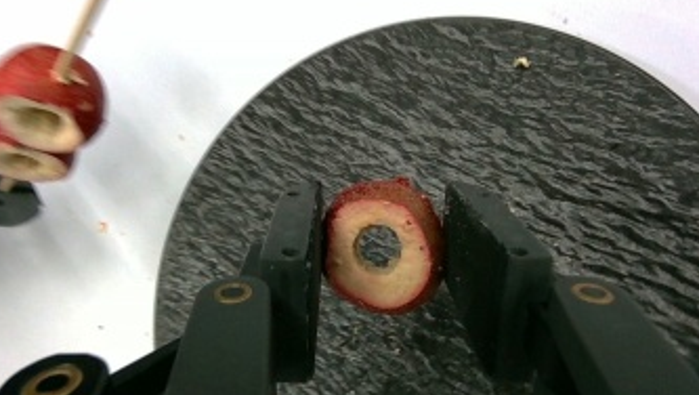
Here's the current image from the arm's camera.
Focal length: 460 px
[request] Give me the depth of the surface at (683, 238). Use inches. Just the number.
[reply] 5.5
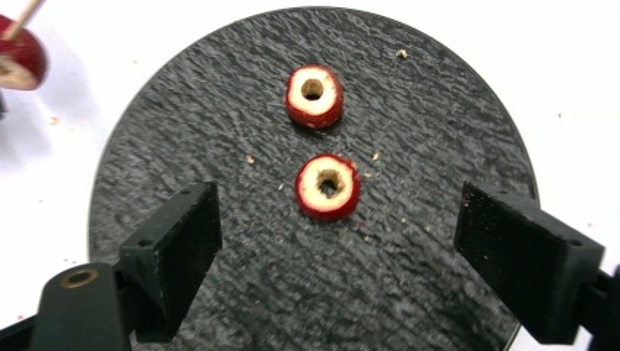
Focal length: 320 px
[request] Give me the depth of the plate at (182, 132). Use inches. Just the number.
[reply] 6.7
